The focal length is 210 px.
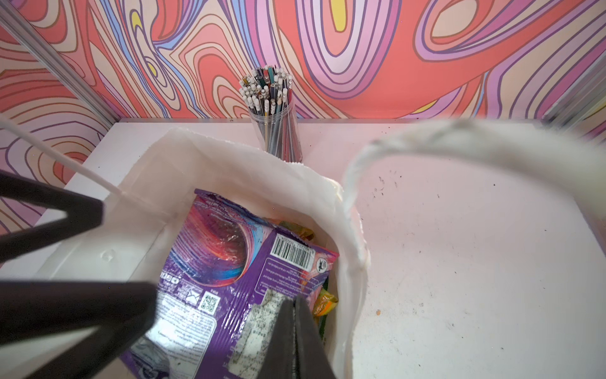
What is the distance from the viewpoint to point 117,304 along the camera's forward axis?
6.6 centimetres

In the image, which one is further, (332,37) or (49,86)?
(49,86)

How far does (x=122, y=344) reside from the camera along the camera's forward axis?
0.228 ft

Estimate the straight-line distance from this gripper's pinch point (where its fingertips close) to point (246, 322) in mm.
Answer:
78

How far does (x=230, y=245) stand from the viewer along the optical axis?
0.167 metres

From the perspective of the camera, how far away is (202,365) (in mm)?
148

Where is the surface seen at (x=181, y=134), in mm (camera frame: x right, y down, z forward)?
(-91, -42, 176)

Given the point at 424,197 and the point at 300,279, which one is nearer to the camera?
the point at 300,279

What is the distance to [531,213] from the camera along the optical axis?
1.156 ft

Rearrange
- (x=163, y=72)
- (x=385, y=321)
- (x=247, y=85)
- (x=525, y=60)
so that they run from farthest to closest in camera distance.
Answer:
(x=163, y=72) > (x=525, y=60) > (x=247, y=85) > (x=385, y=321)

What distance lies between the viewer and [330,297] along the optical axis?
0.585 feet

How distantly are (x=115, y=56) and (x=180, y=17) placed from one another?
243 mm

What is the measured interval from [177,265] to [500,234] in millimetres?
464

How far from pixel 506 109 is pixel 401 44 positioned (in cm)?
28.3

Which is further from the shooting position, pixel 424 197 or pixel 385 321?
pixel 424 197

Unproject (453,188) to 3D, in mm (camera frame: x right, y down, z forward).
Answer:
(305, -1, 395)

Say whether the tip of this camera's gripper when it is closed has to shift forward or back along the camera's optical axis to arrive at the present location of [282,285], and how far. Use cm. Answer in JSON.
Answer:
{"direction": "forward", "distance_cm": 6.9}

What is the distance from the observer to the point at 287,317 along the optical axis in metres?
0.079

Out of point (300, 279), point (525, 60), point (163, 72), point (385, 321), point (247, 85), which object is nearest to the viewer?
point (300, 279)

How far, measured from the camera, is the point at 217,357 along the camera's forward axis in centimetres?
14.8

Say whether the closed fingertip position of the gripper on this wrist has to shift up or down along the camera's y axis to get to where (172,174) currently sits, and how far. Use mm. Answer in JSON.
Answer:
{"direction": "up", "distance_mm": 62}

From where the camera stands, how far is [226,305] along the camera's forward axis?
15.4cm

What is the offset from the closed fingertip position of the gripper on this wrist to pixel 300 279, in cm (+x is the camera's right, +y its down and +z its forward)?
(0.9, 1.7, 7.4)

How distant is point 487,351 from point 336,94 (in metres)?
0.496

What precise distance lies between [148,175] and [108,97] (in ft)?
2.376

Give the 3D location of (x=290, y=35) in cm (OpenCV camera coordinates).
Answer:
(-0.1, -29.5, 43.7)

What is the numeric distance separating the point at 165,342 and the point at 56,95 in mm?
799
